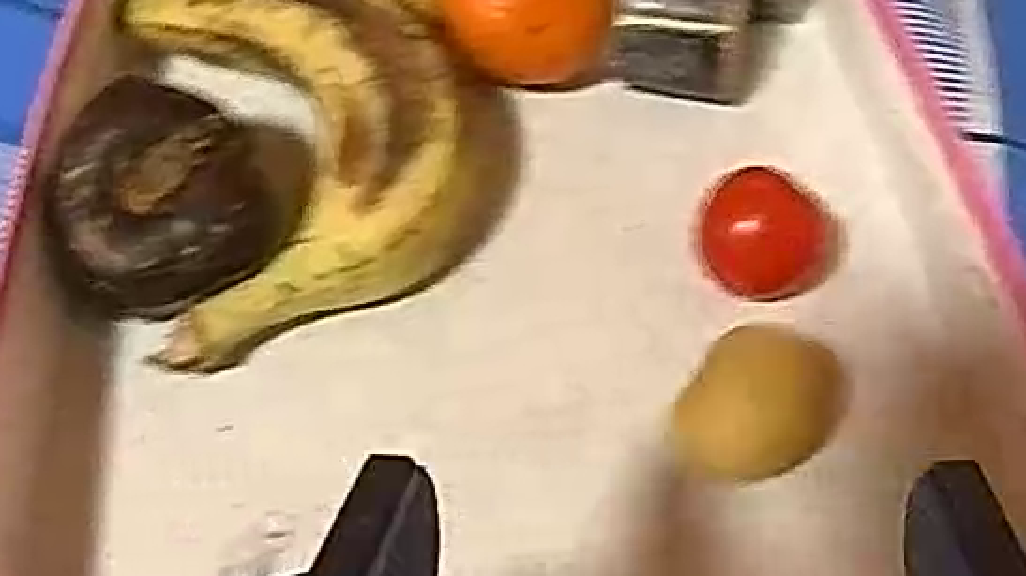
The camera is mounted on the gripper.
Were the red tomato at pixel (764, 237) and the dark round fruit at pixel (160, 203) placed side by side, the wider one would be the dark round fruit.
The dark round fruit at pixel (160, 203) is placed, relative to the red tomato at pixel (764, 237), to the left in this shot.
